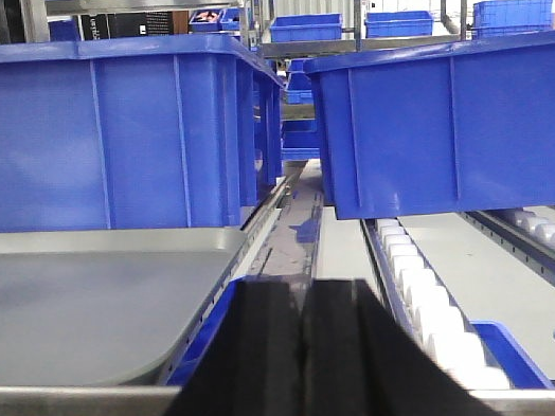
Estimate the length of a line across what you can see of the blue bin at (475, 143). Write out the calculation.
Real size ≈ 16.9 cm
Edge pixels: (468, 41), (481, 209)
Apparent size = sqrt((481 - 468)^2 + (209 - 41)^2) = 169 px
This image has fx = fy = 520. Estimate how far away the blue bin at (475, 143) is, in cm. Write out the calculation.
Distance from the camera = focal length * real size / apparent size = 520 * 16.9 / 169 = 52.0 cm
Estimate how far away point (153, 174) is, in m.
0.421
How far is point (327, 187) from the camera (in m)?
0.577
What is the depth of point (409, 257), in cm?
48.8
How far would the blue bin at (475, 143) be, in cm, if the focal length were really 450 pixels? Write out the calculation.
Distance from the camera = focal length * real size / apparent size = 450 * 16.9 / 169 = 45.0 cm
